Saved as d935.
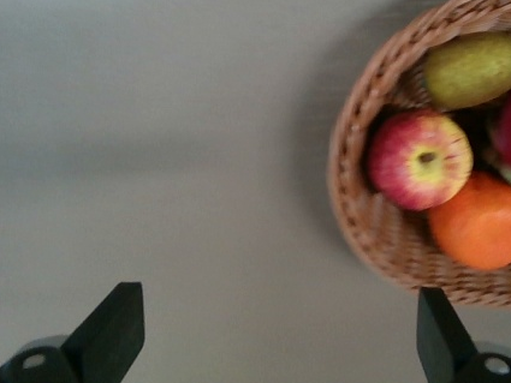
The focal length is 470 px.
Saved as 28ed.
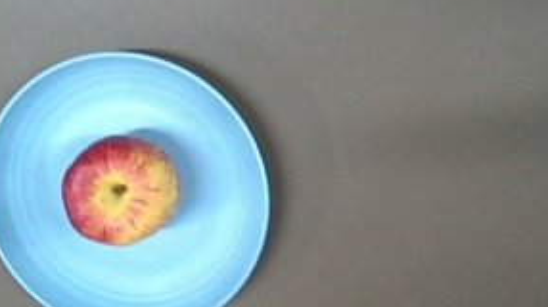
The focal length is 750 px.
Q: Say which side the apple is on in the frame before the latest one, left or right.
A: Right
